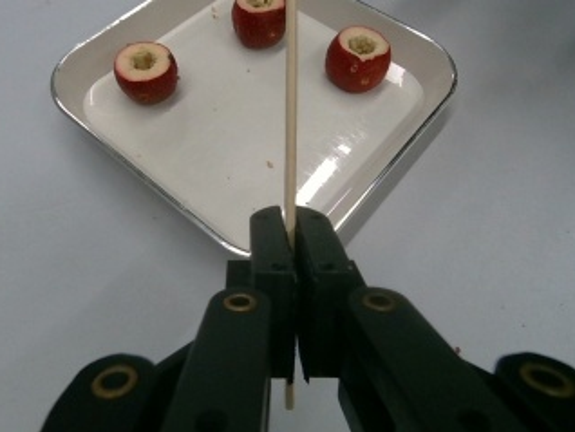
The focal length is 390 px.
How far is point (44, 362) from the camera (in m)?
0.138
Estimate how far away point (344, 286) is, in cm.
7.5
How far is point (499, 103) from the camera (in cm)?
19.8
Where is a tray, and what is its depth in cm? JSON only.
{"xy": [199, 143], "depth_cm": 18.1}
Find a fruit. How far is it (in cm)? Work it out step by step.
Location: (357, 62)
Edges: (342, 89), (372, 29)
Size in the image = sqrt((372 - 342)^2 + (89 - 29)^2) = 67 px
Real size ≈ 3.2 cm
Distance from the camera = focal length * real size / size in the image = 390 * 3.2 / 67 = 18.6 cm
